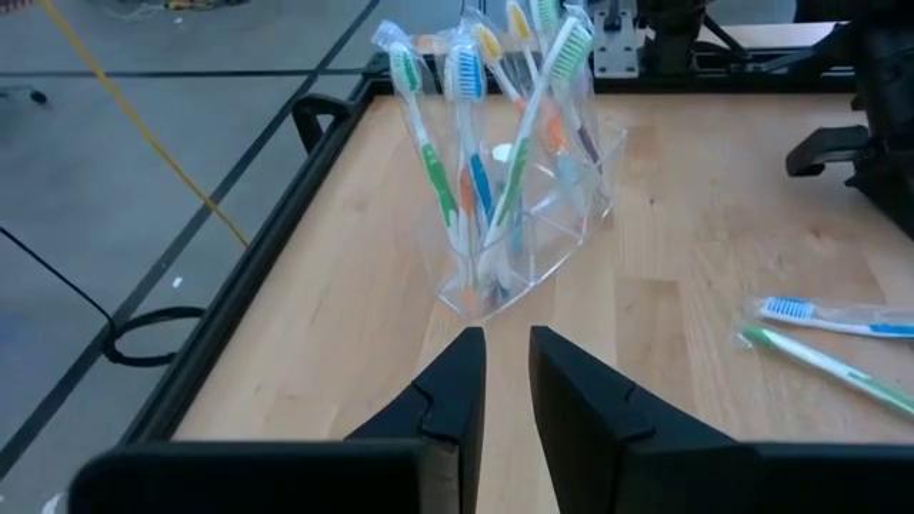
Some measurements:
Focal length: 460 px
Operator: What's the camera's distance to the green toothbrush at [763, 336]? Tell me briefly.
Robot: The depth of the green toothbrush at [763, 336] is 31.5 cm.
Operator: How far left/right must the TCP travel to sit in line with the green toothbrush at [763, 336]? Use a full sentence.
Robot: The arm's lateral step to align the jaws with the green toothbrush at [763, 336] is 19.7 cm to the right.
